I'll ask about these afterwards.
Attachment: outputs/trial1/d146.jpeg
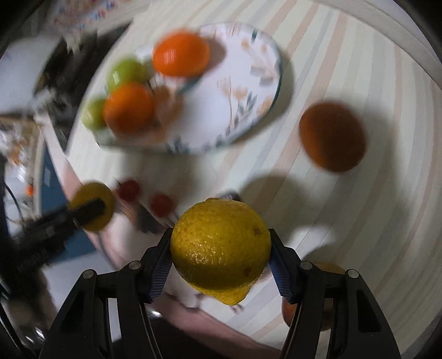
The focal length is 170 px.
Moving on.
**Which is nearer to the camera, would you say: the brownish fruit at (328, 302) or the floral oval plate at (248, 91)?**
brownish fruit

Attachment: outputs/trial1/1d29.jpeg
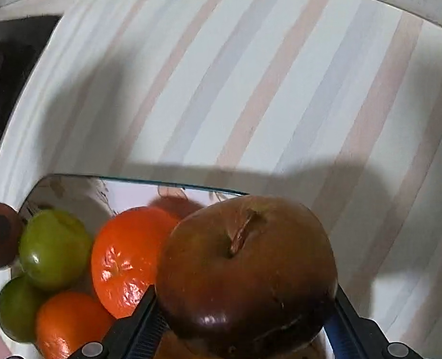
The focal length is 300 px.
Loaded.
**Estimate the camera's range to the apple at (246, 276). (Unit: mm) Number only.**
77

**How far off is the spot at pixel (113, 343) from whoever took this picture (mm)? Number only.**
70

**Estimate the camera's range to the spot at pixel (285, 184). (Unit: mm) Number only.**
163

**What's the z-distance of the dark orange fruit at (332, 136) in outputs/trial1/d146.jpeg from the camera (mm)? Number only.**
89

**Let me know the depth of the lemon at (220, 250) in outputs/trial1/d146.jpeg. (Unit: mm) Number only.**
76

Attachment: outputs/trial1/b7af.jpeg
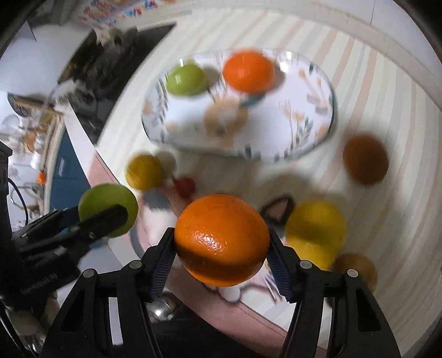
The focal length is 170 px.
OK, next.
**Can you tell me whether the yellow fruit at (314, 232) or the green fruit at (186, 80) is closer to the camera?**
yellow fruit

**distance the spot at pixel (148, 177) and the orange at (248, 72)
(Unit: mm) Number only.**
184

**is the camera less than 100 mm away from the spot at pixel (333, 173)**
no

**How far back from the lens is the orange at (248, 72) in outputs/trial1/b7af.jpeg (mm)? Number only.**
156

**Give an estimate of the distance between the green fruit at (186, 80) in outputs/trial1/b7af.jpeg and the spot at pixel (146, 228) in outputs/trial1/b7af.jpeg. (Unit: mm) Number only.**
239

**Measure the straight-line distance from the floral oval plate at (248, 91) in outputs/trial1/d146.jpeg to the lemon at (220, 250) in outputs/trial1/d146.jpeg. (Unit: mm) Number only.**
139

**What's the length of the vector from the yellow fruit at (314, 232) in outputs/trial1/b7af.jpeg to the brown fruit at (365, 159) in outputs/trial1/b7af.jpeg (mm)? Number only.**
86

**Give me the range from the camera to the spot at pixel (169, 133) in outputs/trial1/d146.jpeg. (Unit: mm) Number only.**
170

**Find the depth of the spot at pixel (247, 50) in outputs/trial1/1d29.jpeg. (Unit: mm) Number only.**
187

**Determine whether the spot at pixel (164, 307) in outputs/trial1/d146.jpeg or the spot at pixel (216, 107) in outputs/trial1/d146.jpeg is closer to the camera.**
spot at pixel (216, 107) in outputs/trial1/d146.jpeg

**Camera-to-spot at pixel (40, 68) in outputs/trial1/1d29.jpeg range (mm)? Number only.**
298

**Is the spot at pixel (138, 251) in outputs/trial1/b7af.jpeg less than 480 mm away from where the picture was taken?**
yes

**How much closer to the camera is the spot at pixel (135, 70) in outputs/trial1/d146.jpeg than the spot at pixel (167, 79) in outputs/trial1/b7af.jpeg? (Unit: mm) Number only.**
46

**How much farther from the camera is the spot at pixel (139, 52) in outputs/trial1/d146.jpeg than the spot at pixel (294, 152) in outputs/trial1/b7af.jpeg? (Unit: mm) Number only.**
49

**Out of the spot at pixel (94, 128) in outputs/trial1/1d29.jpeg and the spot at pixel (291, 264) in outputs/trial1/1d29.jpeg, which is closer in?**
spot at pixel (291, 264) in outputs/trial1/1d29.jpeg

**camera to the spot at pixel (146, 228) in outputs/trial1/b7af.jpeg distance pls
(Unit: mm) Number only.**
266

